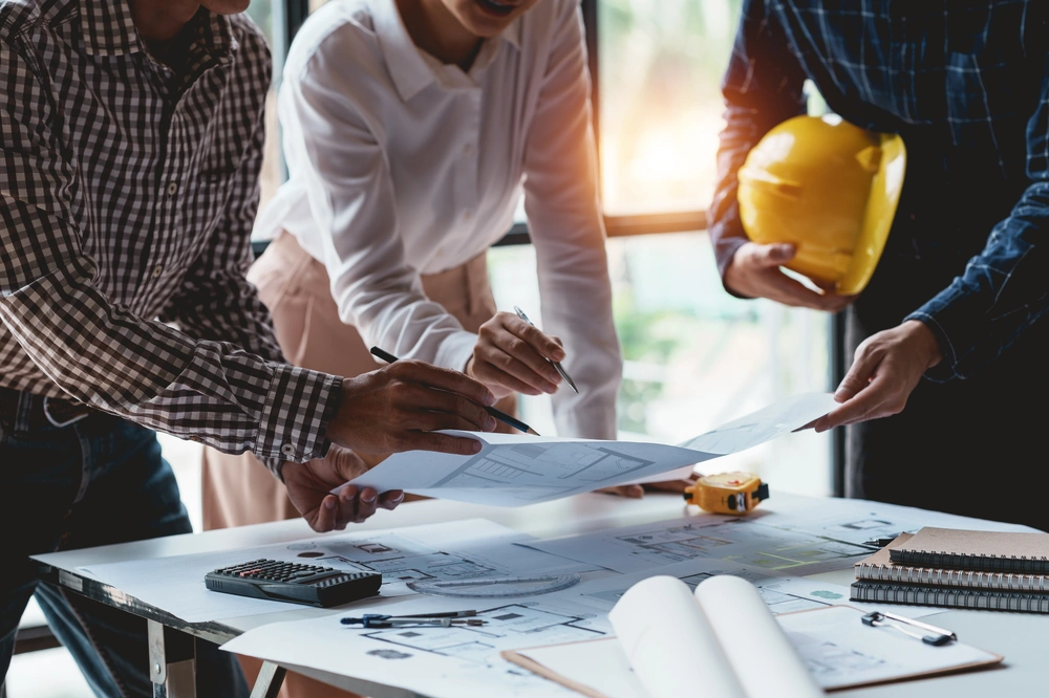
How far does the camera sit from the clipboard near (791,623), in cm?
152.7 cm
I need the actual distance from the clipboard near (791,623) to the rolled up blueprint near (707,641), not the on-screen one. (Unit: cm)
16.6 cm
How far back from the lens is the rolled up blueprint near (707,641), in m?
1.390 m
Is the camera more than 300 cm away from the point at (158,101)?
no
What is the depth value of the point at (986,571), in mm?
1617 mm
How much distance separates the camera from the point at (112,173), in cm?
196.8 cm
